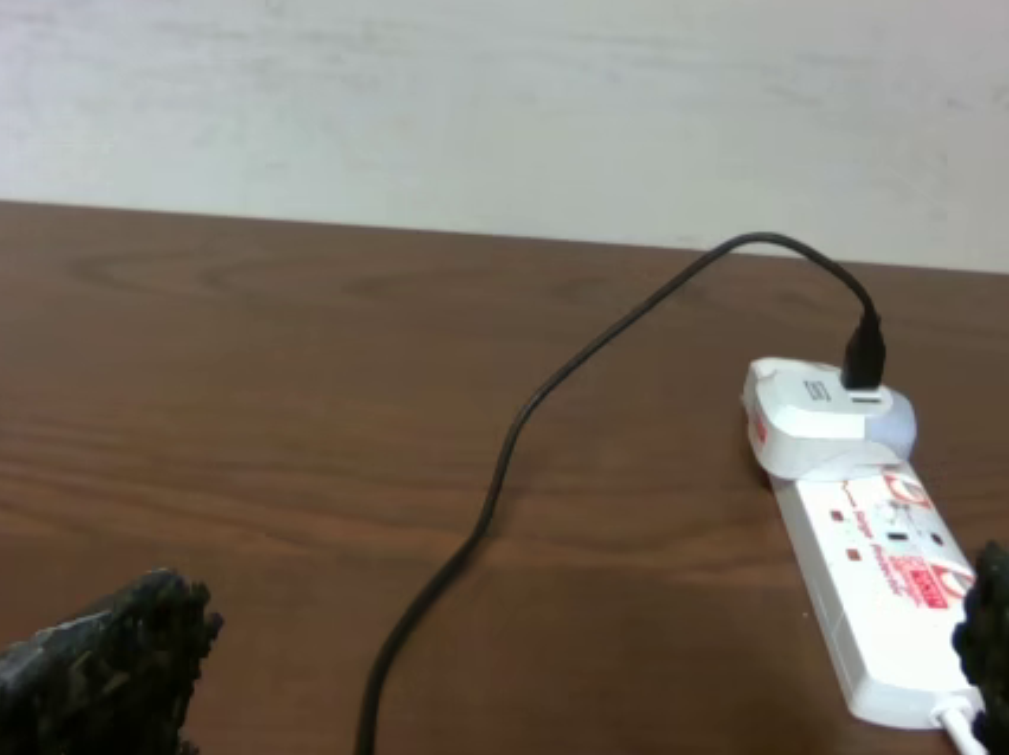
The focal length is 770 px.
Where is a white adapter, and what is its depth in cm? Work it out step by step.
Location: (887, 571)
Edge pixels: (808, 363), (942, 724)
Span in the image = √((942 - 808)² + (724 - 363)²) = 385 px
Real span ≈ 15.6 cm
Depth = focal length × real span / span in the image = 770 × 15.6 / 385 = 31.2 cm
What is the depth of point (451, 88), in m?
0.561
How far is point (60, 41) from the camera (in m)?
0.546
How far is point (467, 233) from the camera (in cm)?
61.0
